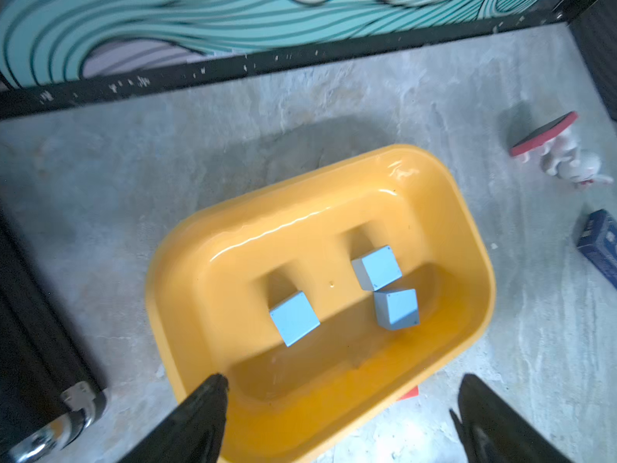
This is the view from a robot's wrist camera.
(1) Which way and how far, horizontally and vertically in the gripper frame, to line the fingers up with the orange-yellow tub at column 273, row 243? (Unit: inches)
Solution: The gripper should go 2.5 in to the left and 1.0 in down.
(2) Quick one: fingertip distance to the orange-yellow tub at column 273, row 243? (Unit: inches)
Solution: Distance is 6.4 in.
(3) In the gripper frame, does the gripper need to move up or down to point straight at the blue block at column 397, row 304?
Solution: In the end effector's frame, pointing straight at the blue block at column 397, row 304 requires the gripper to move down.
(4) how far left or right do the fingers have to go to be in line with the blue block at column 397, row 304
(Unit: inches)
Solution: My estimate is 1.9 in to the right.
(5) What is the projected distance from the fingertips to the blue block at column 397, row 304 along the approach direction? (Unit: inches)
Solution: About 4.7 in, forward only.
